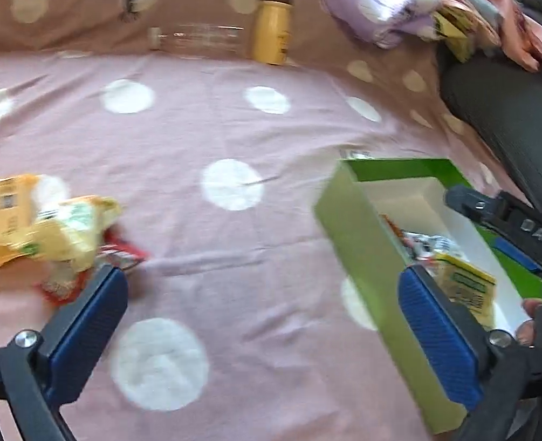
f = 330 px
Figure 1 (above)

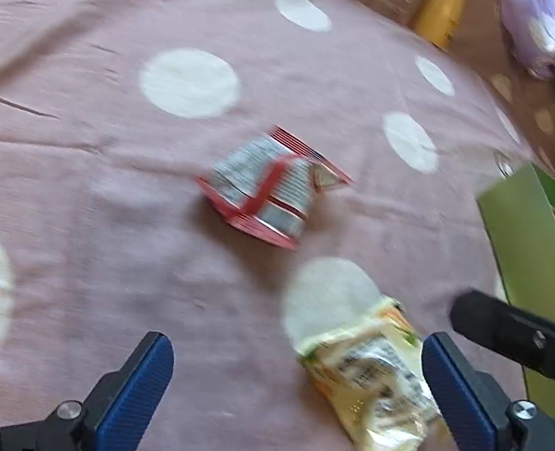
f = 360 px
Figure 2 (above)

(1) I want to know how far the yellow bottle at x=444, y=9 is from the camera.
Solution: About 47.0 cm
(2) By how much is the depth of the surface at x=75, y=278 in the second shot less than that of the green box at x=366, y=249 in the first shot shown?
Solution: 14.4 cm
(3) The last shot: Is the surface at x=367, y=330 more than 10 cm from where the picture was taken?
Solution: Yes
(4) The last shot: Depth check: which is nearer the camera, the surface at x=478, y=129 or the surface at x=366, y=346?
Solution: The surface at x=366, y=346
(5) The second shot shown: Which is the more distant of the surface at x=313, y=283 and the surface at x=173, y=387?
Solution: The surface at x=313, y=283
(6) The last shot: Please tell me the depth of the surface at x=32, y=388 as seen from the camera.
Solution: About 10.8 cm
